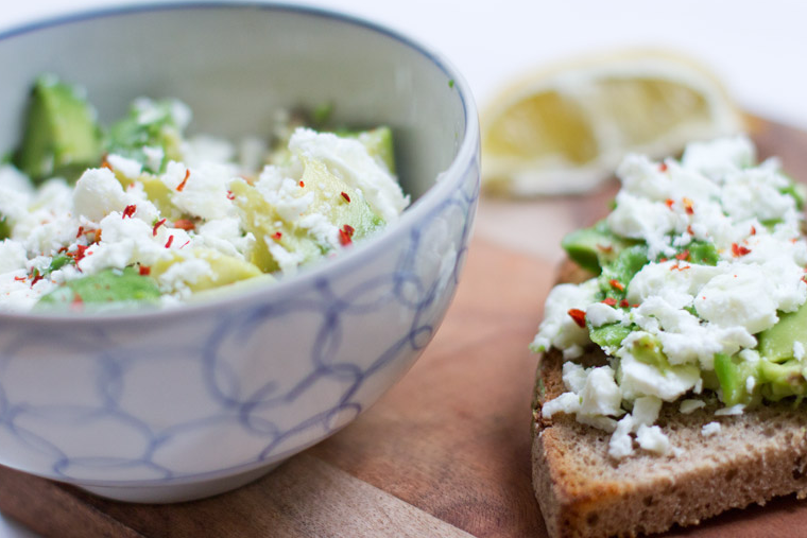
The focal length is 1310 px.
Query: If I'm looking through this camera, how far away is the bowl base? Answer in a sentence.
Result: That's 258 mm.
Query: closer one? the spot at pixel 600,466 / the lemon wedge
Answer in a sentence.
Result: The closer one is the spot at pixel 600,466.
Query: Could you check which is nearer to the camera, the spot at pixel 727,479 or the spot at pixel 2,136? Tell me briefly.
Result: The spot at pixel 727,479.
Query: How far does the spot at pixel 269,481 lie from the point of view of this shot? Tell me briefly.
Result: 271 mm.
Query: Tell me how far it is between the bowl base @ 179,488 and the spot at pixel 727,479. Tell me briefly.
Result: Best guess: 108 mm.
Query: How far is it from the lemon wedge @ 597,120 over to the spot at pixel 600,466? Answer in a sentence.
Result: I get 155 mm.
